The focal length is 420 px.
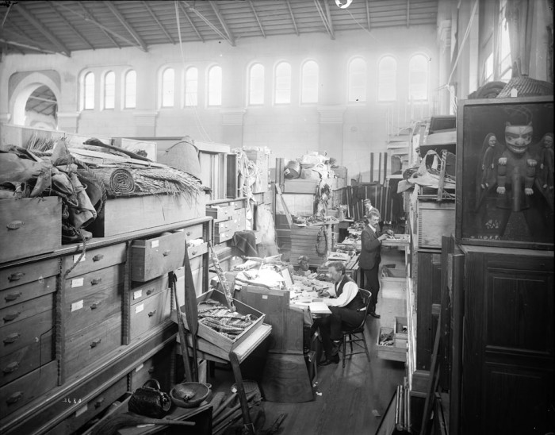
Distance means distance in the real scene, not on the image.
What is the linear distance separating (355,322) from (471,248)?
3.97 m

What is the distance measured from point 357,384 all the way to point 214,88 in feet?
53.4

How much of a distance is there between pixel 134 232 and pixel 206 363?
2088 millimetres

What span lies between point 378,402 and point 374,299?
3373 mm

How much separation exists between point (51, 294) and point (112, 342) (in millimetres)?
868

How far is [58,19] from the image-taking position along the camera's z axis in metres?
17.5

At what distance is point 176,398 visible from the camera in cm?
343

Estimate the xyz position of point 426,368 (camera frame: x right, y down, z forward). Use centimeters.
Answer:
(131, 132, 371)

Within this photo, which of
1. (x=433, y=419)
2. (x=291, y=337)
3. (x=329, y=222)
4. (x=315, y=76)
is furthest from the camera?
(x=315, y=76)

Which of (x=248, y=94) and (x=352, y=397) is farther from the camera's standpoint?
(x=248, y=94)

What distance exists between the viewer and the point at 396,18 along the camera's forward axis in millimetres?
16250

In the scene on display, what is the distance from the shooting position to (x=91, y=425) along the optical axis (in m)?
3.29

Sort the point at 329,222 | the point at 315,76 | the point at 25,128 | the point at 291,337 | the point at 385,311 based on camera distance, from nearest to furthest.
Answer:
the point at 25,128, the point at 291,337, the point at 385,311, the point at 329,222, the point at 315,76

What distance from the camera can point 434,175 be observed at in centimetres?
382

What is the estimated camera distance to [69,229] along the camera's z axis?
3.05 meters

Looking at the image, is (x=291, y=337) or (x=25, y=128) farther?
(x=291, y=337)

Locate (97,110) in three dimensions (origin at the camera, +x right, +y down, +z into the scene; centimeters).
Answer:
(-836, -496, 1973)

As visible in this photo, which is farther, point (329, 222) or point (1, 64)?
point (1, 64)

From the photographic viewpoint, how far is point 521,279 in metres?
2.04

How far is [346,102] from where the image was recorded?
17422 mm

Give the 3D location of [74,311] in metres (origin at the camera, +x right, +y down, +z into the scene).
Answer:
(-1.48, 0.68, 3.09)

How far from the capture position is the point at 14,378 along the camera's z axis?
2.62 metres

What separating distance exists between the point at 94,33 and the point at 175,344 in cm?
1812
